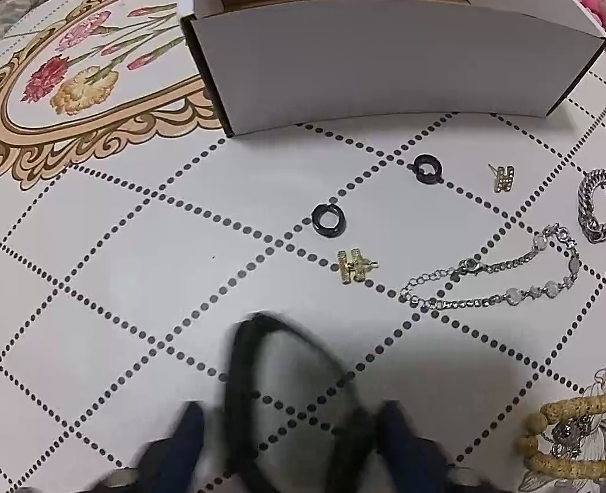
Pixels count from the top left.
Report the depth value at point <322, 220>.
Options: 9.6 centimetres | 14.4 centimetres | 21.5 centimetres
14.4 centimetres
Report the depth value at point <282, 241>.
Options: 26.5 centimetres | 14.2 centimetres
14.2 centimetres
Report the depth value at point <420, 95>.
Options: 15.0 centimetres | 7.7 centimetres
15.0 centimetres
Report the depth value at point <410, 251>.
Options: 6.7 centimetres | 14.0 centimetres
14.0 centimetres
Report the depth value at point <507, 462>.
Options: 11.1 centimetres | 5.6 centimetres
11.1 centimetres
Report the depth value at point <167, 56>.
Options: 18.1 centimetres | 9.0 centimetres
18.1 centimetres
